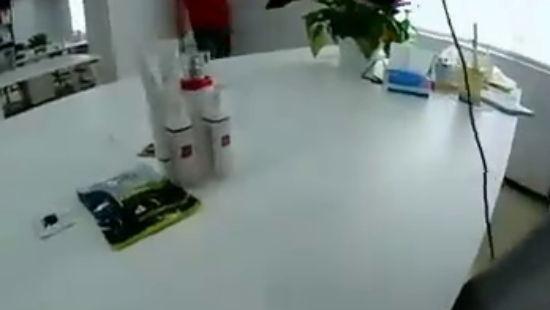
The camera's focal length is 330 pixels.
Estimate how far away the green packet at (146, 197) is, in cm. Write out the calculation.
True span ≈ 10.5 cm
Opposite edges: (96, 221), (174, 185)
Span in pixels = √((174 - 96)² + (221 - 185)²) = 86 px
Distance from the camera = focal length × true span / span in pixels = 330 × 10.5 / 86 = 40.3 cm
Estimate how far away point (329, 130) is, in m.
0.575
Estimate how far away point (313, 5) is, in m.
2.332
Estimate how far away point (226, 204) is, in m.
0.386
